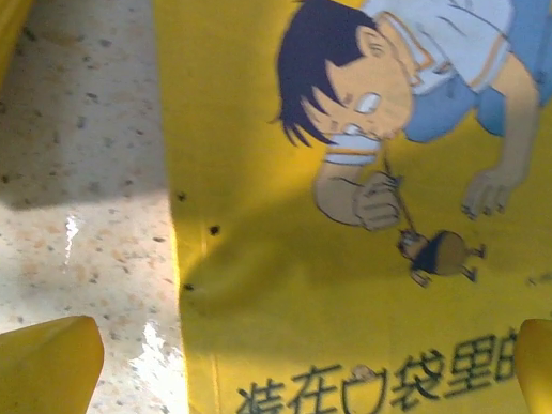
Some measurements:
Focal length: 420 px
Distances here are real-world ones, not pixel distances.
(1) Point x=301, y=117 is how far from point x=343, y=303?
Solution: It comes to 4.9 centimeters.
(2) What is the depth value of point x=301, y=117?
Solution: I'd estimate 10.1 centimeters.
(3) How far off is point x=309, y=366 from whoever took this picture?
Solution: Depth: 11.1 centimeters.
